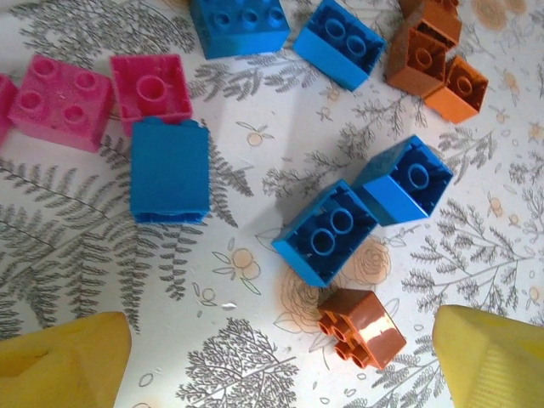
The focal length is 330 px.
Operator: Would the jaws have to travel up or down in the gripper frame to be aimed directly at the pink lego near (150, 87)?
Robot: up
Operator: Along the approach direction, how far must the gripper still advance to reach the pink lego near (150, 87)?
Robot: approx. 94 millimetres
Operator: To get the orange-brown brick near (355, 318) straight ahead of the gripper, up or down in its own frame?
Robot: down
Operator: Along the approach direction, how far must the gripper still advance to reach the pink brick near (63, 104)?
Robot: approx. 75 millimetres
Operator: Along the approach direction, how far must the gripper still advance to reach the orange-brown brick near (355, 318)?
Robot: approx. 45 millimetres
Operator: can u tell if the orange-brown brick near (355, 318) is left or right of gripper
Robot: right
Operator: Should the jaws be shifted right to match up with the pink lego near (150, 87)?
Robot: no
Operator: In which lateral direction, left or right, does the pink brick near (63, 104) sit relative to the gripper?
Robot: left
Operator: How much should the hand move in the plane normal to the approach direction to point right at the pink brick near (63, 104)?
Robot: left by 93 millimetres; up by 49 millimetres
